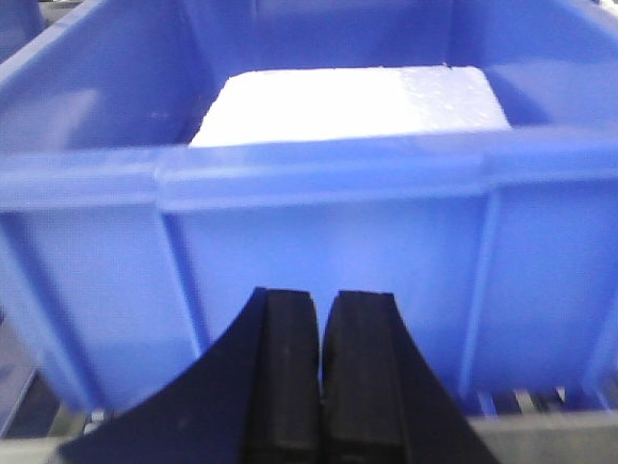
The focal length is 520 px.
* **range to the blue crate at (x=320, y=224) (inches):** 9.1
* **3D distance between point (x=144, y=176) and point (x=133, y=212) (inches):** 0.9
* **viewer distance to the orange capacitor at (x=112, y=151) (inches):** Not visible
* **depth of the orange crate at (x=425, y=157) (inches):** Can't see any orange crate
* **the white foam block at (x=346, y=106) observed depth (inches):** 18.2
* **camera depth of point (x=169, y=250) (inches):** 9.1
